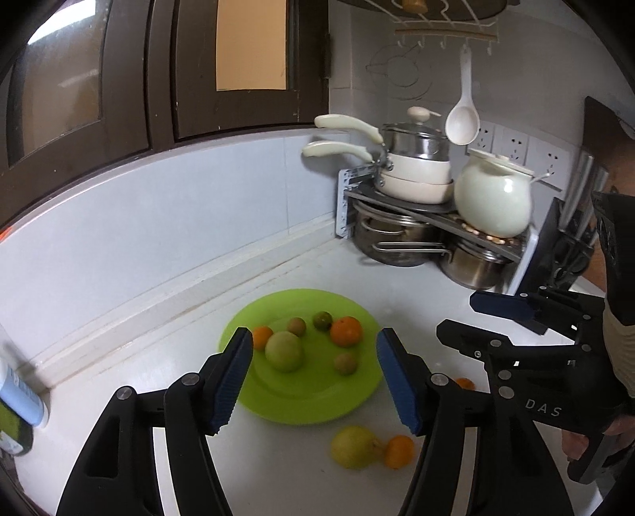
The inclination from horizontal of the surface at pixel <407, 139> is 86°.
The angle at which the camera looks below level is 33°.
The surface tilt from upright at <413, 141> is 5°.
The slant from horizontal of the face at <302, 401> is 21°.
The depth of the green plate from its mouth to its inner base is 1.5 cm.
